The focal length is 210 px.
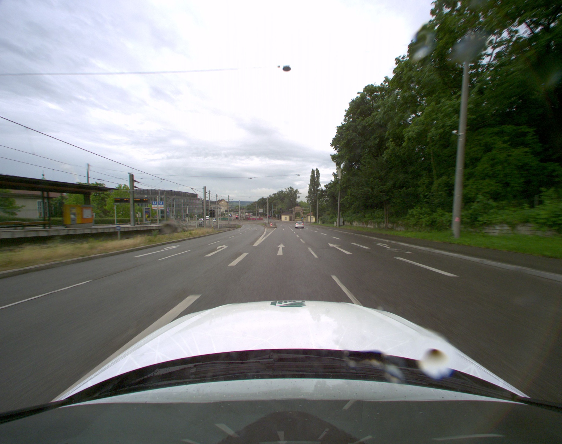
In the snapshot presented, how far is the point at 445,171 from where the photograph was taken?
1883cm

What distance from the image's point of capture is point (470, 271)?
587cm

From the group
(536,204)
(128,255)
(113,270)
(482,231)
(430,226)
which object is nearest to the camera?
(113,270)

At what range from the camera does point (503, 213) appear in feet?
38.8

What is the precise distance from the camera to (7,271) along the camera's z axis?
633 cm

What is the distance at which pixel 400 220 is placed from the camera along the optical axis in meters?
21.9

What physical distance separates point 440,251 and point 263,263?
26.3 feet

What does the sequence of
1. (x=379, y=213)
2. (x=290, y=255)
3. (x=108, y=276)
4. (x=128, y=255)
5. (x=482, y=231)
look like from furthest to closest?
(x=379, y=213), (x=482, y=231), (x=128, y=255), (x=290, y=255), (x=108, y=276)

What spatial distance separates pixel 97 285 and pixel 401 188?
22580 mm

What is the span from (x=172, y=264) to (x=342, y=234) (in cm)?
1737

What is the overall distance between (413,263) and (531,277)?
8.48 ft

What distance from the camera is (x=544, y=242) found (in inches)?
311

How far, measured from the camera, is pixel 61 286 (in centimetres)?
509

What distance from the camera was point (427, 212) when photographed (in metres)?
18.2

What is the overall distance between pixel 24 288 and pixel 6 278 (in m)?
1.95

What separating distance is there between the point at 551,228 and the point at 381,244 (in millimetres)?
7071

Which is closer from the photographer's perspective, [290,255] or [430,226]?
[290,255]

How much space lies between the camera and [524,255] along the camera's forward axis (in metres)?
7.54

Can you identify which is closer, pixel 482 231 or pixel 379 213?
pixel 482 231

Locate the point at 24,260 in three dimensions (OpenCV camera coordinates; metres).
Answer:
(-9.18, 1.40, 7.41)

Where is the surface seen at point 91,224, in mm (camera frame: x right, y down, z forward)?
(-17356, 335, 18887)

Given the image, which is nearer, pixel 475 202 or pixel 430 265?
pixel 430 265

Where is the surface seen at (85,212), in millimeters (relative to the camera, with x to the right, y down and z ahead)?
(-17202, -711, 18182)
